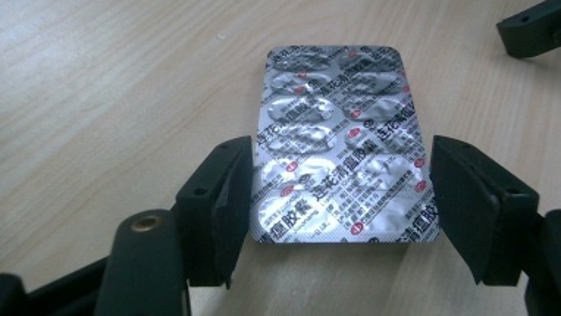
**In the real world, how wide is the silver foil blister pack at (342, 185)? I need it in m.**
Maybe 0.05 m.

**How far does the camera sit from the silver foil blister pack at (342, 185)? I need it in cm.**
9 cm from the camera.

